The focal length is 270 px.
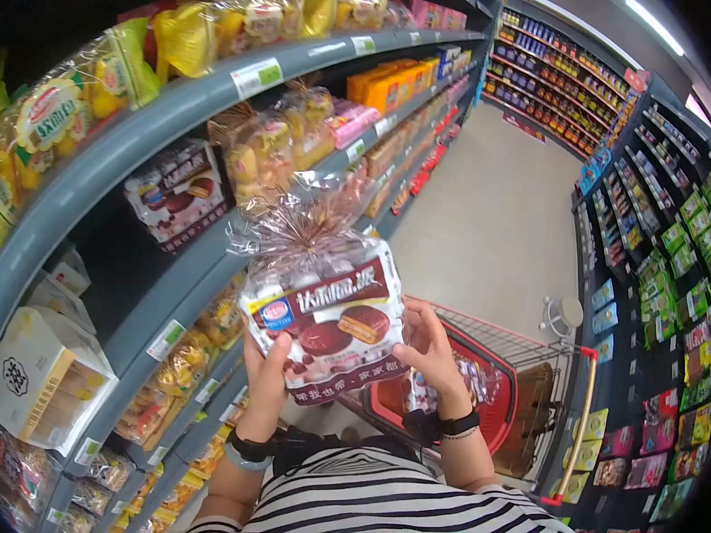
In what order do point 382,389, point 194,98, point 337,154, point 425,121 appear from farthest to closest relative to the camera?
point 425,121 > point 382,389 > point 337,154 > point 194,98

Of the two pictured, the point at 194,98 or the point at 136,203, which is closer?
the point at 194,98

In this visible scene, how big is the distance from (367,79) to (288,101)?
0.339 m

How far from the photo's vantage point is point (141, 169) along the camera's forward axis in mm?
302

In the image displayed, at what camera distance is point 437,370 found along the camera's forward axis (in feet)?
1.017

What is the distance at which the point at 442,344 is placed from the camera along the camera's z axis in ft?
1.082

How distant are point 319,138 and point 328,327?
0.440 metres

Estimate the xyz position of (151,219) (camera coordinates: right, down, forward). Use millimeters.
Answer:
(-331, -77, 350)

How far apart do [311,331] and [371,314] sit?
0.213ft

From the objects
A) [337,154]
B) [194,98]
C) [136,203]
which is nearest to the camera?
[194,98]

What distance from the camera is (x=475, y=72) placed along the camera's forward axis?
1.681 meters

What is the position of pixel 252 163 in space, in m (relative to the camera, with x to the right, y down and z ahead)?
(-0.169, -0.173, 0.409)

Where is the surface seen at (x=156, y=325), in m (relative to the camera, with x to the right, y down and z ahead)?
(-0.326, 0.098, 0.356)

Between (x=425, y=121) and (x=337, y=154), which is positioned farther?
(x=425, y=121)

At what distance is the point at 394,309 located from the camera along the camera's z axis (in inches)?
11.37

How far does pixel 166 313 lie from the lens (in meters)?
0.372

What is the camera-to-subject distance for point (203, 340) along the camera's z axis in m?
0.498

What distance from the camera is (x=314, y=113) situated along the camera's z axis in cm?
48.7

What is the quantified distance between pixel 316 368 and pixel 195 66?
38.1 centimetres

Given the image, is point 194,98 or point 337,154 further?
point 337,154

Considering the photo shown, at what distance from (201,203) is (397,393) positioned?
65.7cm

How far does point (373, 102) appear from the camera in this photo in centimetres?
67.4

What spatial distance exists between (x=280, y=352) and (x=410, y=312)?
17.0 centimetres
